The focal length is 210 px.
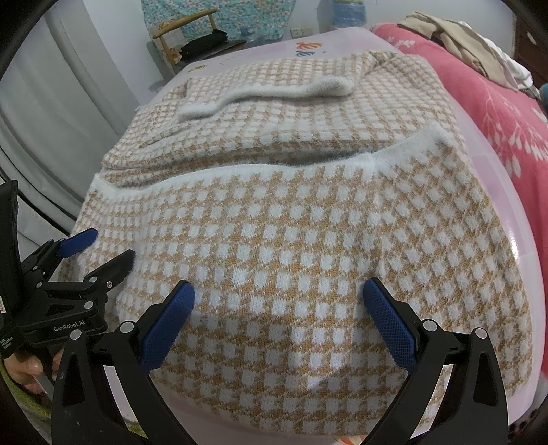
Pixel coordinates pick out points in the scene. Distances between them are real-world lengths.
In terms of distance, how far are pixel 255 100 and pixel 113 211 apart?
0.179 meters

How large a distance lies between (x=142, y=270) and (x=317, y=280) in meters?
0.111

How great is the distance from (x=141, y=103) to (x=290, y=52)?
1372 millimetres

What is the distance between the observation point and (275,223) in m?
0.115

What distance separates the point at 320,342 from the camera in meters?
0.089

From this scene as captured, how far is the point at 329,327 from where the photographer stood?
0.302ft

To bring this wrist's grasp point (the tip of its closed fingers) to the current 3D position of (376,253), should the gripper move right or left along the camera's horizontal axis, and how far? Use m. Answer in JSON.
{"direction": "right", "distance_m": 0.050}

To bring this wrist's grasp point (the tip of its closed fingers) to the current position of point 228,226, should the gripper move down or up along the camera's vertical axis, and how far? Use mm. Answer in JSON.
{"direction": "up", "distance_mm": 36}

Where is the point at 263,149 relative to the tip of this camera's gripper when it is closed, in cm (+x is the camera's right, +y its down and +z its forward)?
(-1.3, -8.8, 0.7)

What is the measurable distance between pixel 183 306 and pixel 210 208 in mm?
61

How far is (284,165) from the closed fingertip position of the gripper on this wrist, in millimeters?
75

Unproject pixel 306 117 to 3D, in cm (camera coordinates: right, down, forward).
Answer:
(2.1, -9.0, 15.7)

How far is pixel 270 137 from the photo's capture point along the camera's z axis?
0.134 m

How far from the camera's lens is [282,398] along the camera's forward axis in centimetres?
7.7

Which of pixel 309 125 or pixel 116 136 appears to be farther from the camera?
pixel 116 136

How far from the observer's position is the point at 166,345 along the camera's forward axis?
69 millimetres

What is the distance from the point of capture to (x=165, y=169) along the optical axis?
0.561 feet

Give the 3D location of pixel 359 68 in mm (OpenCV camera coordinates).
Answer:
(83, -166, 164)

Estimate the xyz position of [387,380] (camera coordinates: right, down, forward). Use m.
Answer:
(0.054, 0.078, 0.074)

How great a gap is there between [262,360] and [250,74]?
258 mm

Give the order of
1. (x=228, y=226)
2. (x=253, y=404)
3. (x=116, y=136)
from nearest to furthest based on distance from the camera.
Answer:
1. (x=253, y=404)
2. (x=228, y=226)
3. (x=116, y=136)

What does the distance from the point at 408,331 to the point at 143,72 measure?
1.888 meters

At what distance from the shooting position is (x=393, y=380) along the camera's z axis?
0.073 meters

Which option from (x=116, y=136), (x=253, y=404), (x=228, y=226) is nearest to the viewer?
(x=253, y=404)

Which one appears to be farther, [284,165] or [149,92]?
[149,92]

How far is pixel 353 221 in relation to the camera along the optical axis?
11.1 centimetres
